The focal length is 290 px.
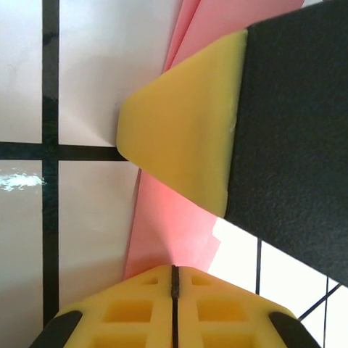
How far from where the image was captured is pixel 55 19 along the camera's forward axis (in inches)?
2.67

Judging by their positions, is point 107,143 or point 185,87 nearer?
point 185,87

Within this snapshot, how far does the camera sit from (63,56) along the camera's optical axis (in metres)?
0.07

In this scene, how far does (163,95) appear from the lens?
0.210 ft

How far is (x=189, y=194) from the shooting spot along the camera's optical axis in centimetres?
5.7

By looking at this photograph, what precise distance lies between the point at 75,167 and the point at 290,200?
0.169 ft

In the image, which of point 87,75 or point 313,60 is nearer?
point 313,60

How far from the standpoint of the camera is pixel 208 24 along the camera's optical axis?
0.10m

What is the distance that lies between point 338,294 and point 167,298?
0.22 meters

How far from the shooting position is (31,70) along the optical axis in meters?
0.07

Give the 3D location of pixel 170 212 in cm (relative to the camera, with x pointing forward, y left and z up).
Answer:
(9.6, 0.1, -1.3)

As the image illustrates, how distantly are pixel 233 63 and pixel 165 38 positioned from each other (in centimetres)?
4.8

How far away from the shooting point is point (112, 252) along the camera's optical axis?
0.271ft

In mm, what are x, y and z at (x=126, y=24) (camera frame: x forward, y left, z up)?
(81, 14, 42)

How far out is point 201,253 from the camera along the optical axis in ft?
0.36

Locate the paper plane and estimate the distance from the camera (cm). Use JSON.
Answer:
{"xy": [169, 236], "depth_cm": 9.7}

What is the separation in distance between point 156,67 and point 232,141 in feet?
0.16
